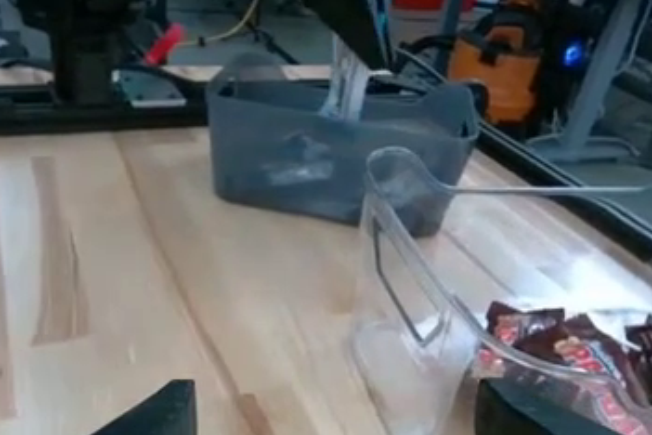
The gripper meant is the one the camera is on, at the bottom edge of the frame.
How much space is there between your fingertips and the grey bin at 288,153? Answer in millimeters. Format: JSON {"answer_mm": 360}
